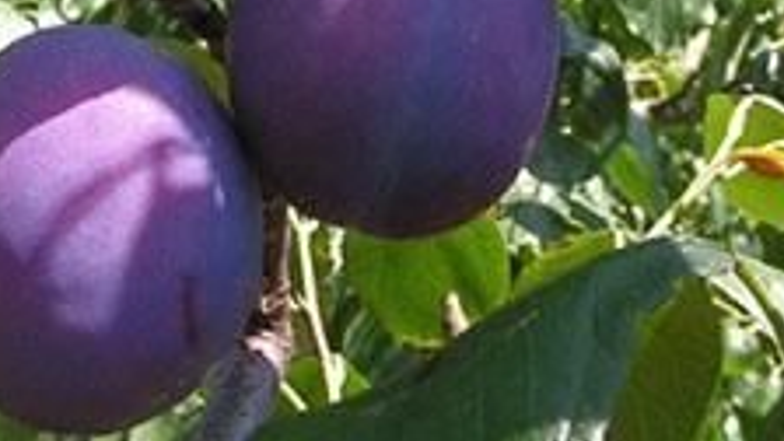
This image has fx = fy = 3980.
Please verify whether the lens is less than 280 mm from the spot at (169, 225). no
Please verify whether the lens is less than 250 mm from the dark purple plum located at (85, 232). no
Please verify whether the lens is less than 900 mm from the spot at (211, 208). yes
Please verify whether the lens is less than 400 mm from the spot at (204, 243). no
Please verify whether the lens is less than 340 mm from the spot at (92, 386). no
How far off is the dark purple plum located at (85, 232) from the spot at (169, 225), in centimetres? approx. 1.1 cm
